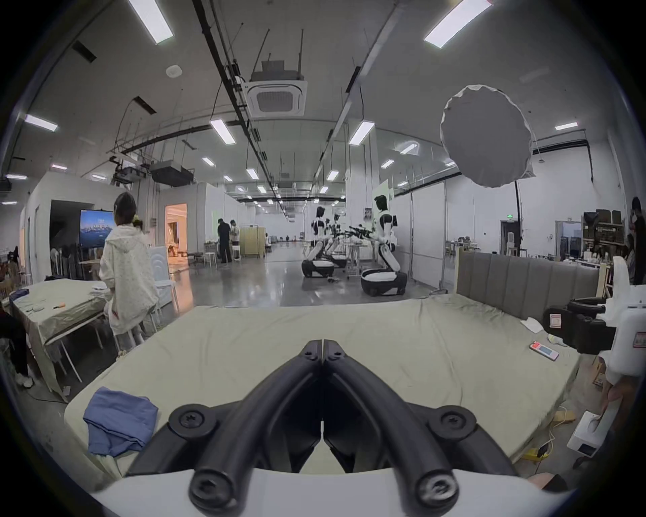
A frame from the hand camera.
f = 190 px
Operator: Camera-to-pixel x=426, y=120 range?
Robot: Estimated at 5.05 m.
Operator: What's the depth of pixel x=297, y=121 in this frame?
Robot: It's 5.83 m away.
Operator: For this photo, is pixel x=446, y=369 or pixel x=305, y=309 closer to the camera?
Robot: Pixel x=446, y=369 is closer to the camera.
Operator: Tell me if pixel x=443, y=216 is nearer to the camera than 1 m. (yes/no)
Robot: No.
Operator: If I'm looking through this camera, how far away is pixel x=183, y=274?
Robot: Roughly 4.44 m.
